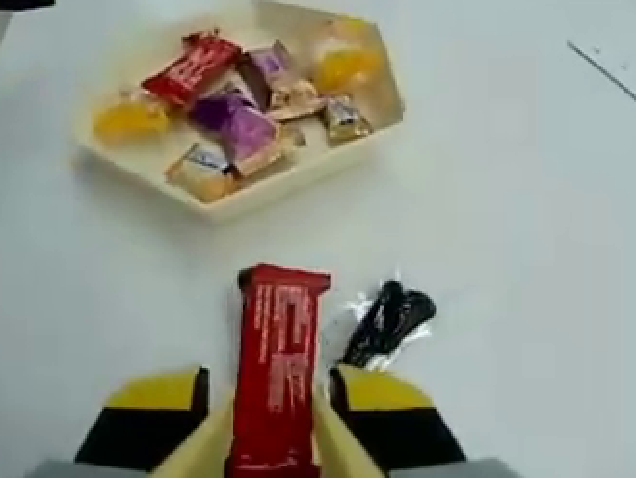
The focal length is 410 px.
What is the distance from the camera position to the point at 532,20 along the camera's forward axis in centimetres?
35.9

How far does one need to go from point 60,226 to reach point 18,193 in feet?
0.188

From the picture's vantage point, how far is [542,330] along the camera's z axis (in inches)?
6.89

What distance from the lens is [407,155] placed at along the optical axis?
0.238 metres

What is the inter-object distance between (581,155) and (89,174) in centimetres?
33.7

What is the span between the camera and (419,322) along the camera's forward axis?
0.176 m

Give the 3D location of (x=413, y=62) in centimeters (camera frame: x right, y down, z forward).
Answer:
(7.9, -13.8, 29.6)

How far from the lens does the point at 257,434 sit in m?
0.117

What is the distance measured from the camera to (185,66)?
23.9cm

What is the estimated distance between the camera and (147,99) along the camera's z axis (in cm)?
22.6

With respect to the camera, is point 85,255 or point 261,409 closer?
point 261,409

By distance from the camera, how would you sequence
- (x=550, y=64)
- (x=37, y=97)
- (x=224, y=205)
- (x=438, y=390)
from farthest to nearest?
(x=550, y=64)
(x=37, y=97)
(x=224, y=205)
(x=438, y=390)

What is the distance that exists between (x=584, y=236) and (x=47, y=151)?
36.5cm

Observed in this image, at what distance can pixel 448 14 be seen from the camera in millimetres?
352

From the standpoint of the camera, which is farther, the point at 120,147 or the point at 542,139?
the point at 542,139

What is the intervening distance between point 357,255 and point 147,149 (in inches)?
5.53

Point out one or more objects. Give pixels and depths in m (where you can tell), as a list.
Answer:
- red snack bar (280, 380): 0.132 m
- beige hexagonal tray (160, 168)

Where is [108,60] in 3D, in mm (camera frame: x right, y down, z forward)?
(-191, -162, 310)
